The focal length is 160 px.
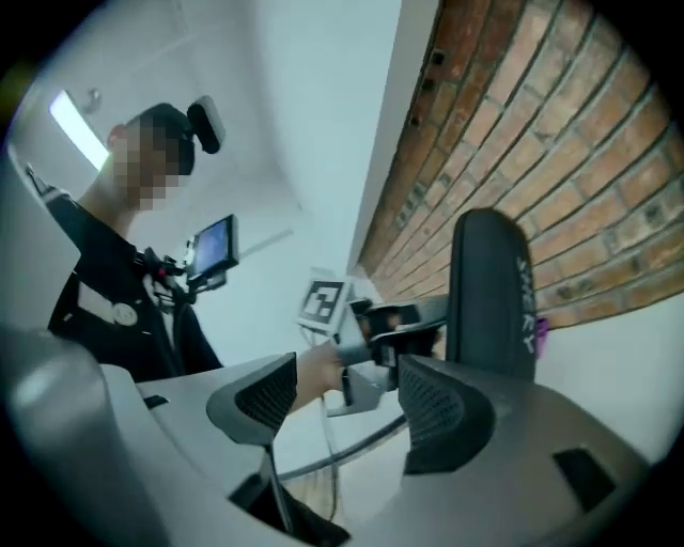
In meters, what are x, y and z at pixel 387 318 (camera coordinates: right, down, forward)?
(0.043, 0.045, 0.164)

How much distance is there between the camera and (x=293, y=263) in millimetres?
1465

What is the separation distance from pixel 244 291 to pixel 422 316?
1580 mm

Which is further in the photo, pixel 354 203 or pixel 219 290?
pixel 219 290

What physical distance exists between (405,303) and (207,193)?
267.9 centimetres

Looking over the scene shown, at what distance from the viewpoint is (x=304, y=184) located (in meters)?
1.129

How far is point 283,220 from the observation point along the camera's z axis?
158.2 centimetres

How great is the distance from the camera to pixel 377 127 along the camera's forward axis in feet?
1.039

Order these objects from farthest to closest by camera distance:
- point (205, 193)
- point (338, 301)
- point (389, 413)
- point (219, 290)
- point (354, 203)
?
1. point (205, 193)
2. point (219, 290)
3. point (389, 413)
4. point (354, 203)
5. point (338, 301)

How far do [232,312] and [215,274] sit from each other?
4.645ft

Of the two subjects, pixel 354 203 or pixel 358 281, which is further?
pixel 358 281

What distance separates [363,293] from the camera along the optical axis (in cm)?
128.1

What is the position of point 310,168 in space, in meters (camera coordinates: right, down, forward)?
(-0.215, -0.650, 0.848)

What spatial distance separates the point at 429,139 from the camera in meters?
0.342

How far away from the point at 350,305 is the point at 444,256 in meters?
0.505

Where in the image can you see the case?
[488, 287]

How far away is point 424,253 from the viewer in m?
0.605

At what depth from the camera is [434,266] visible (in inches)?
23.12
